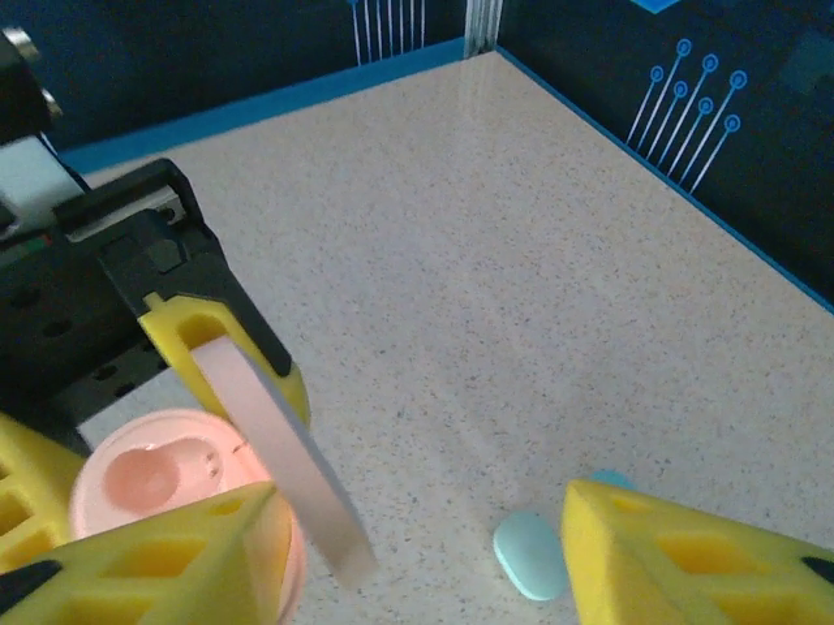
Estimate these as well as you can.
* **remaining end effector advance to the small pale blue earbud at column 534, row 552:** 7in
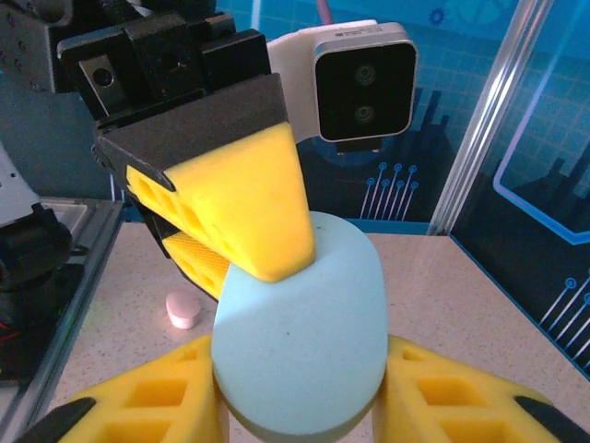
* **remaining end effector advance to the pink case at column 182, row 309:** 12in
